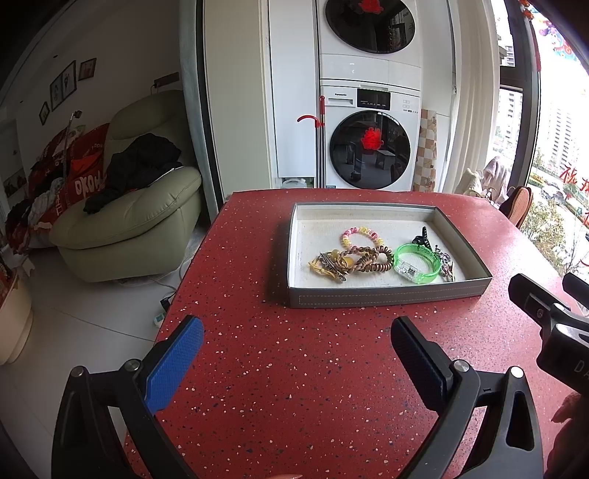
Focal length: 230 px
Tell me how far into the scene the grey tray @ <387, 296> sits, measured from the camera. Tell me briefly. Roughly 24.7 cm from the viewpoint.
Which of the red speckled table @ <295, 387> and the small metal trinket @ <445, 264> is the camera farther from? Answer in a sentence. The small metal trinket sits farther back.
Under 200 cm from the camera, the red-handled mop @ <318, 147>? Yes
